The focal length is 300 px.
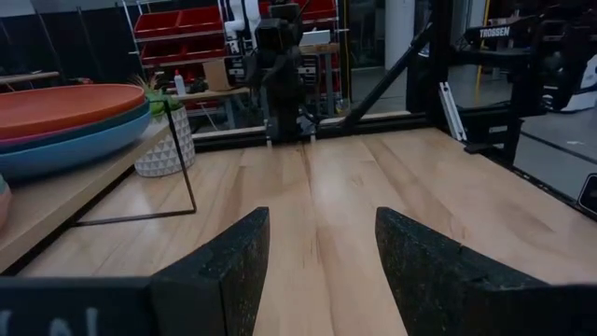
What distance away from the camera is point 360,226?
0.405 m

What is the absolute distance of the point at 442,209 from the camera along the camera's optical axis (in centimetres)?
42.3

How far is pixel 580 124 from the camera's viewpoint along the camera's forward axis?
9.410 feet

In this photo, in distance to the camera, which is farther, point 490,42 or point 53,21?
point 53,21

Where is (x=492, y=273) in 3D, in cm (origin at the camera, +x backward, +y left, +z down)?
(-6.1, -3.9, 2.1)

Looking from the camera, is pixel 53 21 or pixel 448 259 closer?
pixel 448 259

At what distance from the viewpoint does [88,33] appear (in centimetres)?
342.8

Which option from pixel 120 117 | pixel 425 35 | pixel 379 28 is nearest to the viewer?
pixel 120 117

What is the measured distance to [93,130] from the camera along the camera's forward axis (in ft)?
0.858

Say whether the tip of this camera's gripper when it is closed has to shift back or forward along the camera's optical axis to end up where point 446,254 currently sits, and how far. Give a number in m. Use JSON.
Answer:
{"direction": "back", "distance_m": 0.040}

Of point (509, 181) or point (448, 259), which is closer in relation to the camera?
point (448, 259)

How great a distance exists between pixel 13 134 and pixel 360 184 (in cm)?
43.2

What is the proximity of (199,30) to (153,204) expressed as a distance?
11.637 feet

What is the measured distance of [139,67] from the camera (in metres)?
3.555

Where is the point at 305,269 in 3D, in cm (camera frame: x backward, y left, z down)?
(-34.0, -0.5, 11.0)

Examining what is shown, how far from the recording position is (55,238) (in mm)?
448

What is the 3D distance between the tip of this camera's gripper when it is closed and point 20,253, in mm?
198

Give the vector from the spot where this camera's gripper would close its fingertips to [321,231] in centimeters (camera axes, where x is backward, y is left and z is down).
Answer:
(-29.3, -1.7, 6.2)

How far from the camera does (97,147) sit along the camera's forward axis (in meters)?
0.268

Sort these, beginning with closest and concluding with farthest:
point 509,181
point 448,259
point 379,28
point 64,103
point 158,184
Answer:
point 448,259
point 64,103
point 509,181
point 158,184
point 379,28

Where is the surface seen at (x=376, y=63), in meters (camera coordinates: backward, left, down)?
(-4.779, -1.200, -1.716)

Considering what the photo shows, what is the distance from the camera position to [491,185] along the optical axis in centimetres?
46.9

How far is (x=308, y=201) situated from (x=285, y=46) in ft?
0.984

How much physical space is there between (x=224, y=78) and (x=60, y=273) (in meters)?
2.522

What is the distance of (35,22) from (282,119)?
4.238 metres

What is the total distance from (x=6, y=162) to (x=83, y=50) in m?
4.188

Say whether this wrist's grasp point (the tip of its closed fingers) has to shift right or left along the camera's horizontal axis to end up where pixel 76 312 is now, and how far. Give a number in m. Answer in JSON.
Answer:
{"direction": "left", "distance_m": 0.036}
